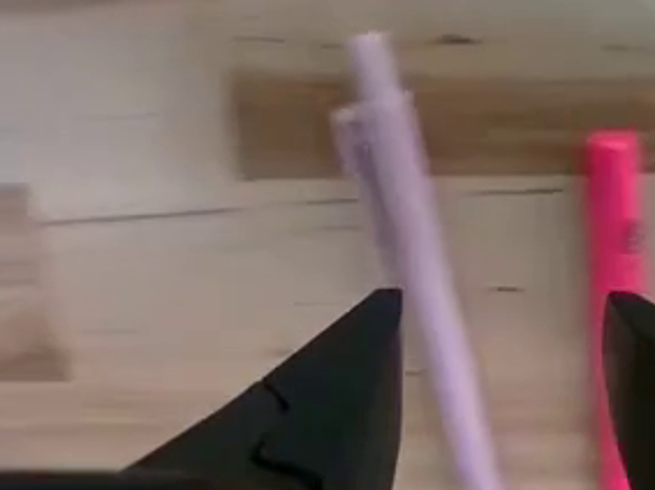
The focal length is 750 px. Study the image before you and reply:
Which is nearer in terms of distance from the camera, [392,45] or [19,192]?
[392,45]

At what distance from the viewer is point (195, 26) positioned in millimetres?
137

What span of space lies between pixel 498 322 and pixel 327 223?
0.04 metres

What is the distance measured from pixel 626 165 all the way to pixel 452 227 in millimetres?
35

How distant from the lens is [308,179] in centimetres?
14.5

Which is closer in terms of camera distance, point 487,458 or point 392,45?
point 392,45

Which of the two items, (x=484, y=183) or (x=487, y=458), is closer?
(x=484, y=183)

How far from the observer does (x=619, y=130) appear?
0.13 m

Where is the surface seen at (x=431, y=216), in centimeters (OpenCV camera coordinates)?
(2.0, -0.6, 14.4)

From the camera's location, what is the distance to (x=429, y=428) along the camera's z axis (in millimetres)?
163

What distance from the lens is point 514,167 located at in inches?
5.42

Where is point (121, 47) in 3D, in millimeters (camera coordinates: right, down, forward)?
(-36, -36, 140)

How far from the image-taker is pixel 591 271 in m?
0.14

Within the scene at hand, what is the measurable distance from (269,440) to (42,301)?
0.11 meters

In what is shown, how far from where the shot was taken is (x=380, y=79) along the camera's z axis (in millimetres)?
133

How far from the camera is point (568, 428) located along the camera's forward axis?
159mm

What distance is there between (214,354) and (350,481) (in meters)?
0.10

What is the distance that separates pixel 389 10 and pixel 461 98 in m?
0.02

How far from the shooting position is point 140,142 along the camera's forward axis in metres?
0.15

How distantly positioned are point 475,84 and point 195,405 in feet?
0.30

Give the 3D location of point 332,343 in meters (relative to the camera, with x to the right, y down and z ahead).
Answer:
(0.001, 0.011, 0.087)
